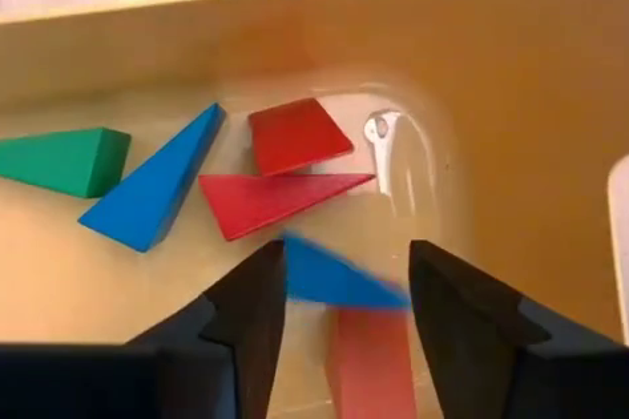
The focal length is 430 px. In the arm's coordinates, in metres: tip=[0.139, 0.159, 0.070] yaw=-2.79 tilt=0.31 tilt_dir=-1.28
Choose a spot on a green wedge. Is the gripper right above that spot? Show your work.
Green wedge: at (31, 158)
Going straight down, the gripper lands at: (329, 215)
Offset right in the picture ≈ -0.110 m
Offset up in the picture ≈ 0.024 m
Picture right, in the arm's axes = (cos(yaw), sin(yaw)) = (cos(-2.79), sin(-2.79)) = (-0.939, -0.344)
Picture up, in the arm's axes = (-sin(yaw), cos(yaw)) = (0.344, -0.939)
Move = offset right · picture right + offset up · picture up = -0.110 · (-0.939, -0.344) + 0.024 · (0.344, -0.939) = (0.112, 0.015) m
New position = tip + move = (0.139, 0.159) + (0.112, 0.015) = (0.251, 0.174) m
Length of the move = √(0.112² + 0.015²) = 0.113 m
Lined up (within 0.02 m)? 0.113 ≥ 0.02, so no
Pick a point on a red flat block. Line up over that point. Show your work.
Red flat block: at (371, 353)
Going straight down, the gripper lands at: (329, 215)
Offset right in the picture ≈ 0.013 m
Offset up in the picture ≈ -0.045 m
Picture right, in the arm's axes = (cos(yaw), sin(yaw)) = (cos(-2.79), sin(-2.79)) = (-0.939, -0.344)
Picture up, in the arm's axes = (-sin(yaw), cos(yaw)) = (0.344, -0.939)
Move = offset right · picture right + offset up · picture up = 0.013 · (-0.939, -0.344) + (-0.045) · (0.344, -0.939) = (-0.028, 0.038) m
New position = tip + move = (0.139, 0.159) + (-0.028, 0.038) = (0.111, 0.197) m
Length of the move = √((-0.028)² + 0.038²) = 0.047 m
Lined up before moving (within 0.02 m)? 0.047 ≥ 0.02, so no
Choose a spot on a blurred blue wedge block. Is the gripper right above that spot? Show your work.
Blurred blue wedge block: at (337, 278)
Going straight down, the gripper lands at: (329, 215)
Offset right in the picture ≈ 0.001 m
Offset up in the picture ≈ -0.018 m
Picture right, in the arm's axes = (cos(yaw), sin(yaw)) = (cos(-2.79), sin(-2.79)) = (-0.939, -0.344)
Picture up, in the arm's axes = (-sin(yaw), cos(yaw)) = (0.344, -0.939)
Move = offset right · picture right + offset up · picture up = 0.001 · (-0.939, -0.344) + (-0.018) · (0.344, -0.939) = (-0.007, 0.017) m
New position = tip + move = (0.139, 0.159) + (-0.007, 0.017) = (0.132, 0.176) m
Length of the move = √((-0.007)² + 0.017²) = 0.018 m
Lined up (within 0.02 m)? 0.018 < 0.02, so yes
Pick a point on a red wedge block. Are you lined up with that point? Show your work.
Red wedge block: at (277, 196)
Going straight down, the gripper lands at: (329, 215)
Offset right in the picture ≈ -0.020 m
Offset up in the picture ≈ 0.013 m
Picture right, in the arm's axes = (cos(yaw), sin(yaw)) = (cos(-2.79), sin(-2.79)) = (-0.939, -0.344)
Picture up, in the arm's axes = (-sin(yaw), cos(yaw)) = (0.344, -0.939)
Move = offset right · picture right + offset up · picture up = -0.020 · (-0.939, -0.344) + 0.013 · (0.344, -0.939) = (0.023, -0.005) m
New position = tip + move = (0.139, 0.159) + (0.023, -0.005) = (0.162, 0.154) m
Length of the move = √(0.023² + (-0.005)²) = 0.024 m
Lined up (within 0.02 m)? 0.024 ≥ 0.02, so no
